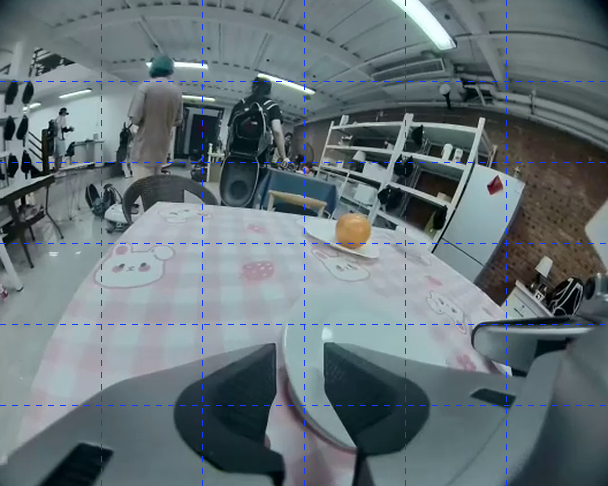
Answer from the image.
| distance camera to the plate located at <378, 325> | 15.2 cm |
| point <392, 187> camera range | 218.5 cm |
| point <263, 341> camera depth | 11.3 cm |
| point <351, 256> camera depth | 29.7 cm |
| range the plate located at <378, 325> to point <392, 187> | 246.2 cm |
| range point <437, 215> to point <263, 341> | 207.7 cm |
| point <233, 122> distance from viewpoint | 120.3 cm |
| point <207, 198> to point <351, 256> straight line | 105.3 cm |
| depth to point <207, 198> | 102.3 cm |
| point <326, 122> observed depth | 475.1 cm |
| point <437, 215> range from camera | 158.6 cm |
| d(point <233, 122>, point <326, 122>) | 460.4 cm |
